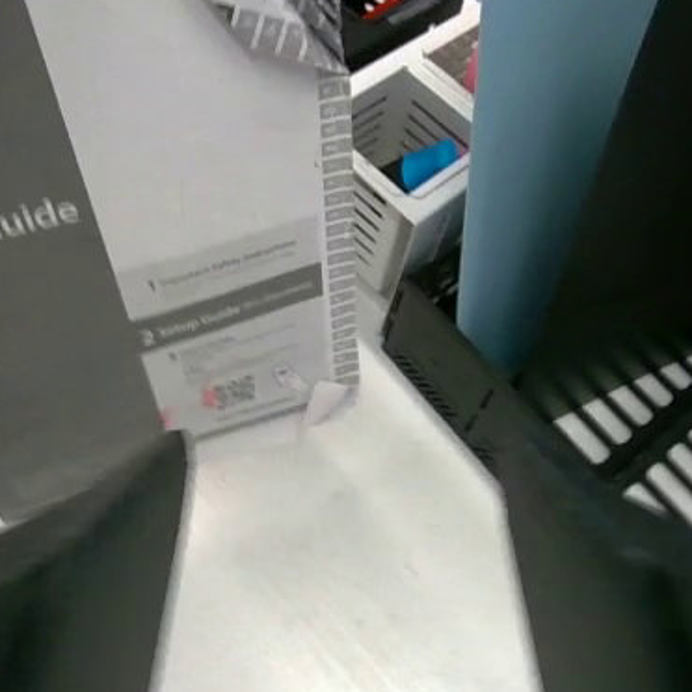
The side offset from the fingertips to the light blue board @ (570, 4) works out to 10 centimetres to the right.
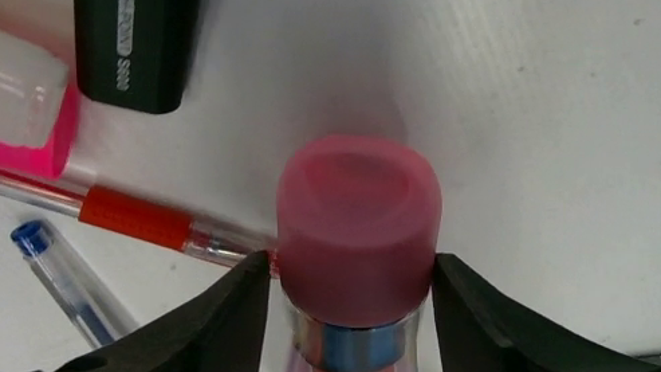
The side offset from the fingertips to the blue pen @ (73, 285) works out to 9 centimetres to the left.
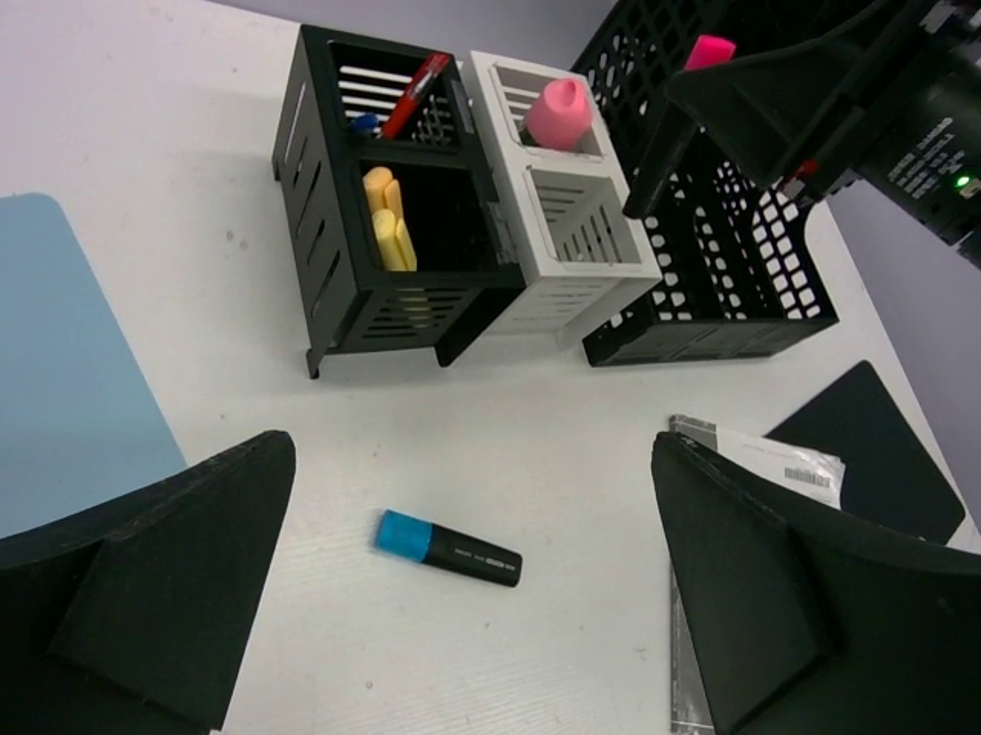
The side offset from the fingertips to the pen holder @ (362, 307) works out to 7 centimetres to the left.
